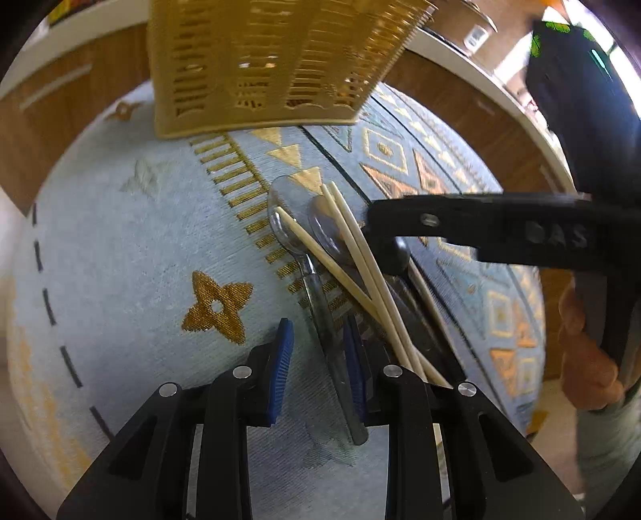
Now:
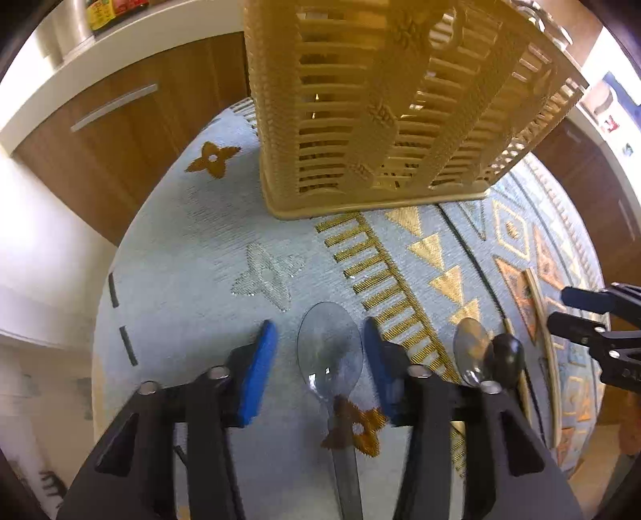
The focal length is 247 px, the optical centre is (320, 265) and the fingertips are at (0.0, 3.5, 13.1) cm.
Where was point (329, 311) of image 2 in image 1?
[190, 197]
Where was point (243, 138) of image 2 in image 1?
[148, 95]
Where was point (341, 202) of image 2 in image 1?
[210, 122]
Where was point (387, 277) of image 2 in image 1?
[244, 171]
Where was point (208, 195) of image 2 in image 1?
[114, 133]
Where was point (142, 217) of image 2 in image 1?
[64, 158]
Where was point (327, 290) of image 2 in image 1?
[191, 183]
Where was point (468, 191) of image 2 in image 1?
[332, 115]
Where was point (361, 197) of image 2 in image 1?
[226, 116]
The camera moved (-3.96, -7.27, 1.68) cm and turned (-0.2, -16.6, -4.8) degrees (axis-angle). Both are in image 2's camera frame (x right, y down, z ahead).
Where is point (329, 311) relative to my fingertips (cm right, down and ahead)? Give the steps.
Same point in image 1: (190, 197)
Lens distortion: too large to triangulate
Depth ~ 13.4 cm
Right of the camera = (x - centre x) * depth / focal length = (329 - 320) * 13.4 / 247 = 0.5 cm
Down from the camera = (y - centre y) * depth / focal length = (311 - 265) * 13.4 / 247 = 2.5 cm
From the fingertips = (right, down, depth) - fingertips = (0.5, 2.5, 13.4) - (0.0, 3.5, 13.1) = (0.5, -1.0, 0.3) cm
Would closing now pinch that exact spot? maybe
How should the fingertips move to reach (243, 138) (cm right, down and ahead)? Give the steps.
Same point in image 1: (148, 95)
Lens distortion: too large to triangulate
Depth ~ 16.8 cm
Right of the camera ~ -6.0 cm
Down from the camera ~ -9.9 cm
From the fingertips = (right, down, depth) - fingertips = (-6.0, -9.9, 16.8) - (0.0, 3.5, 13.1) = (-6.0, -13.4, 3.7) cm
Would closing now pinch that exact spot? no
